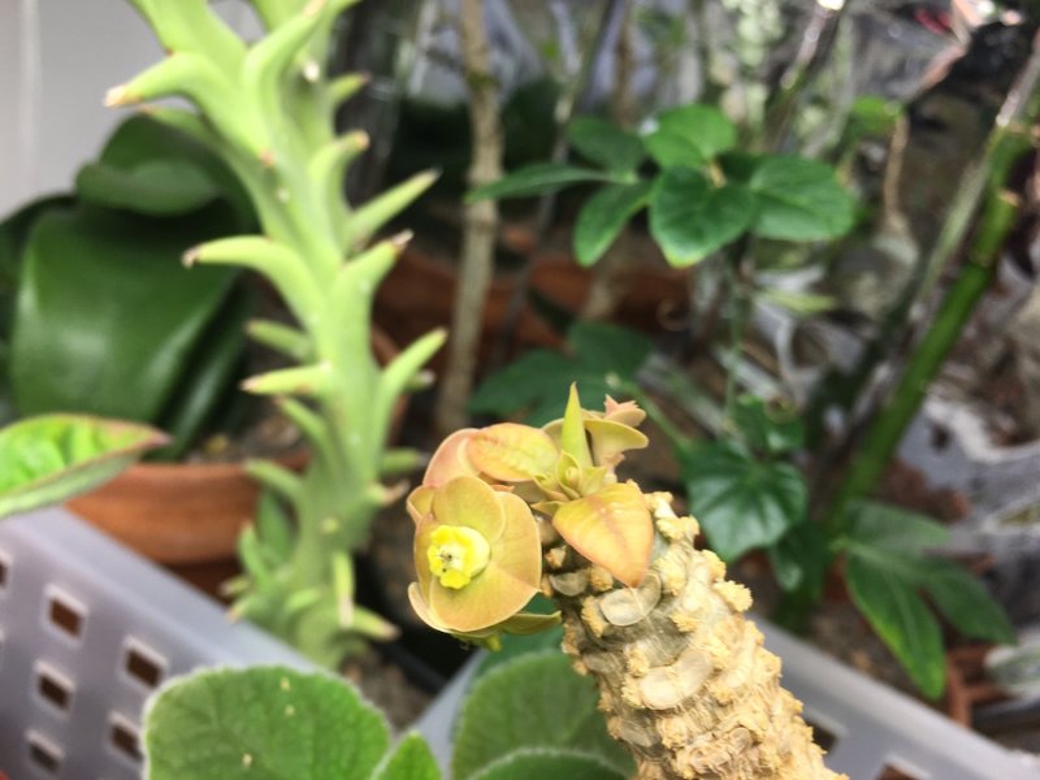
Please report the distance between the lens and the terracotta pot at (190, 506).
About 38.8 centimetres.
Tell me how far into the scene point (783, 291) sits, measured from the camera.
About 42.1 centimetres.
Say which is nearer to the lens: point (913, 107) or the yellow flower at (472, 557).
The yellow flower at (472, 557).
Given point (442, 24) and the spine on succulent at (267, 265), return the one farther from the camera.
Point (442, 24).
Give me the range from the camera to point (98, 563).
About 32.0 centimetres.
